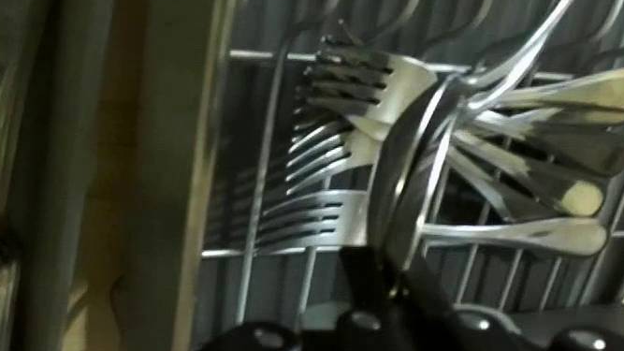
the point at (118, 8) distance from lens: 10.3 inches
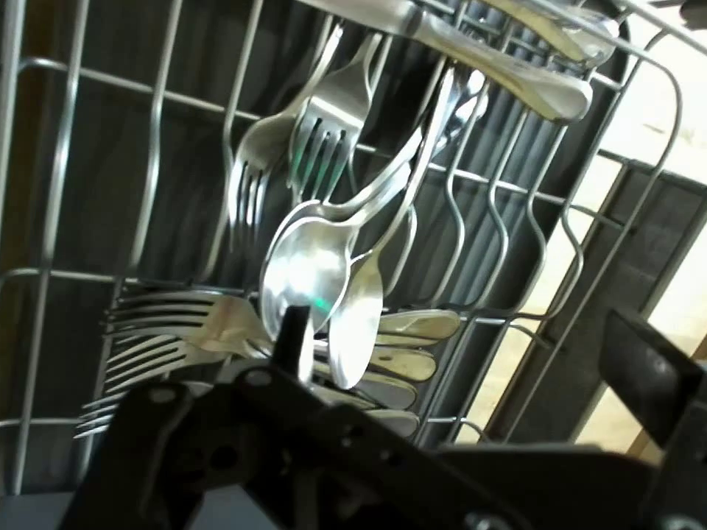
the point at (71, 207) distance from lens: 9.6 inches
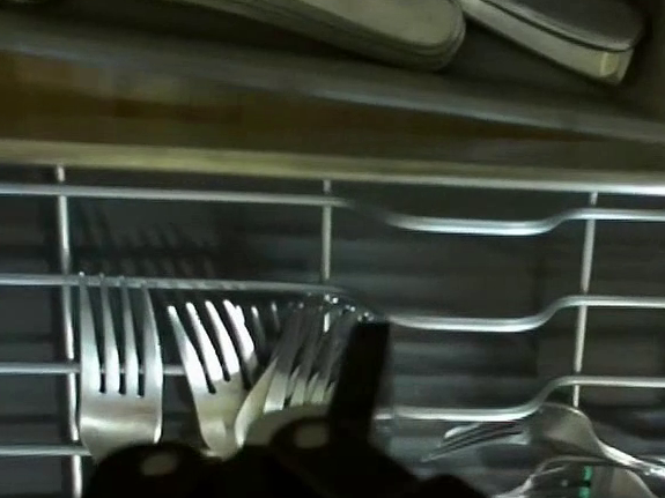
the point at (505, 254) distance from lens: 12.0 inches
